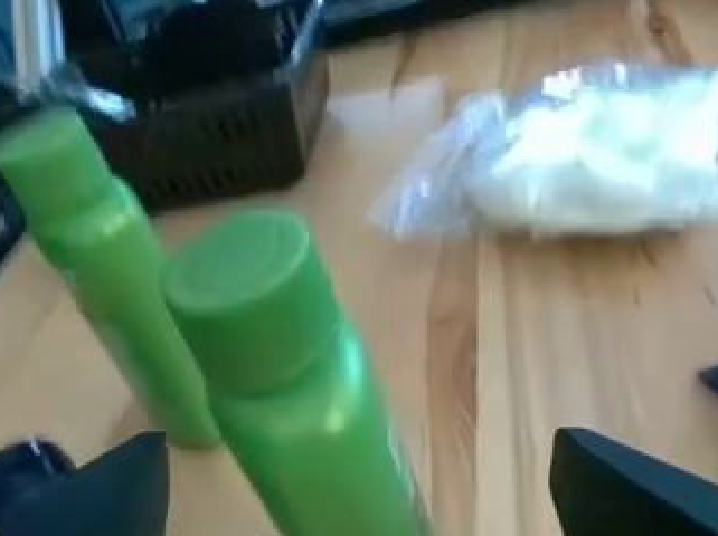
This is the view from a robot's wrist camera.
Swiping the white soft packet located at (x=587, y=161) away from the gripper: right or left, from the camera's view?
Right.
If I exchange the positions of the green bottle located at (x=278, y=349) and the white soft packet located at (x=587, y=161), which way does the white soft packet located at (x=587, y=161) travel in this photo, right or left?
Left.
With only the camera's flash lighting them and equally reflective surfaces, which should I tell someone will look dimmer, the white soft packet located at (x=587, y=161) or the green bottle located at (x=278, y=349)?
The white soft packet.
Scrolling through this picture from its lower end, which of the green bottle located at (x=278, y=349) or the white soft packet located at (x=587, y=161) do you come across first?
The green bottle.
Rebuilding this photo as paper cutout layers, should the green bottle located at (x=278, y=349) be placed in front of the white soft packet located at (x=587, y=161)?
Yes.
